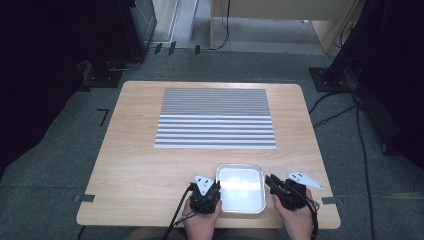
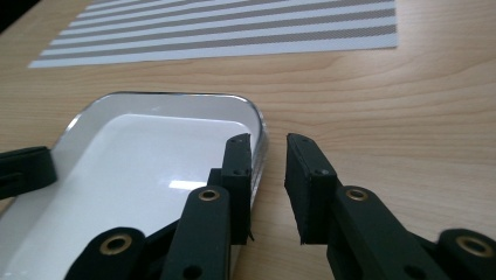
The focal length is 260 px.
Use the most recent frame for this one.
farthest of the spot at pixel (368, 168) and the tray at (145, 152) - the tray at (145, 152)
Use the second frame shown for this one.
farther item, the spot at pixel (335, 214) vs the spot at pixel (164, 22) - the spot at pixel (164, 22)
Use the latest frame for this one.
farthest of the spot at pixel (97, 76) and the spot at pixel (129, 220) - the spot at pixel (97, 76)
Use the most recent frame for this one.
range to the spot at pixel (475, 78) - 152 millimeters
